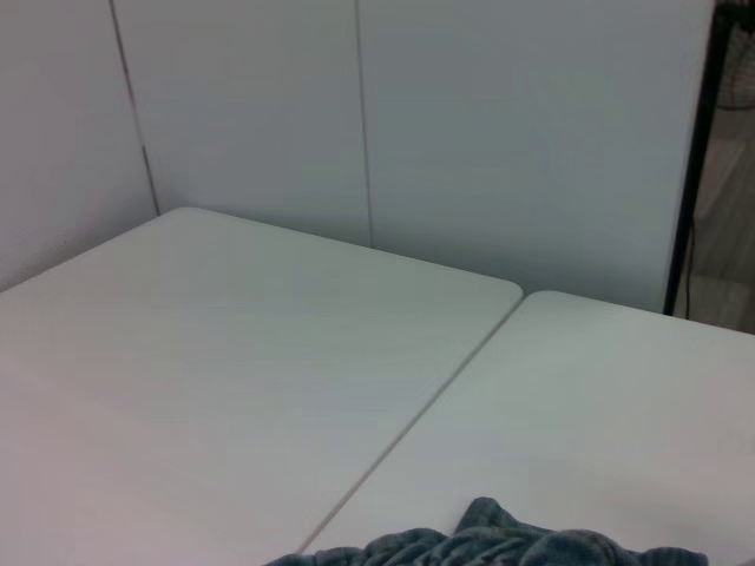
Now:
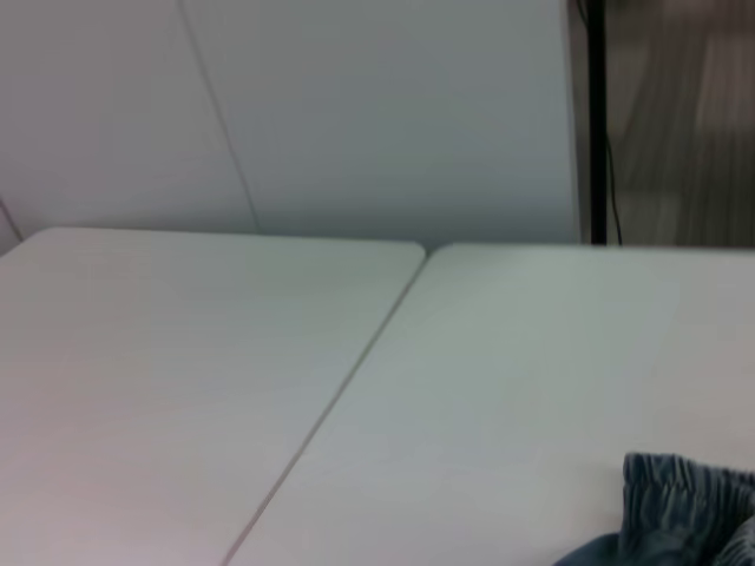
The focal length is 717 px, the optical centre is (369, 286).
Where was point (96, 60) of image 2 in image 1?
[269, 74]
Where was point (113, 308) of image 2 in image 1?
[243, 287]
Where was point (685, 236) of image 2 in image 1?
[749, 327]
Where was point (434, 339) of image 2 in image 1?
[524, 369]
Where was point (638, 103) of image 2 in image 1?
[724, 190]
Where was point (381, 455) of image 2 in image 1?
[471, 455]
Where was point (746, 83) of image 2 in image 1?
out of view
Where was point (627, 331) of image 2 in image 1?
[697, 397]
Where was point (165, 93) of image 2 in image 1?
[322, 113]
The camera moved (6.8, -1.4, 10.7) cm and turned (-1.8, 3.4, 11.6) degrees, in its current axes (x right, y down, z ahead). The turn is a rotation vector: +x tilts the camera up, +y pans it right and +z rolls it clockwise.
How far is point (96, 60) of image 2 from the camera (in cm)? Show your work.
In image 1: (269, 74)
Lens distortion: small
Corrected for the turn = (269, 74) rotated by (1.8, -3.4, -11.6) degrees = (180, 76)
Parallax in x = 180 - 96 = 84 px
Pixels from centre = 180 - 369 = -189 px
Depth = (focal length * move right - pixels from centre * move ahead) / parallax = (717 * 6.8 - (-189) * 10.7) / 84 = (4875.6 - (-2022.3)) / 84 = 6897.9 / 84 = 82.1 cm
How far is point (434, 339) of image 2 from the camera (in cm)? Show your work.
In image 1: (524, 369)
Lens distortion: small
Corrected for the turn = (524, 369) rotated by (1.8, -3.4, -11.6) degrees = (491, 317)
Parallax in x = 491 - 434 = 57 px
Pixels from centre = 491 - 369 = 122 px
Depth = (focal length * move right - pixels from centre * move ahead) / parallax = (717 * 6.8 - 122 * 10.7) / 57 = (4875.6 - 1305.4) / 57 = 3570.2 / 57 = 62.6 cm
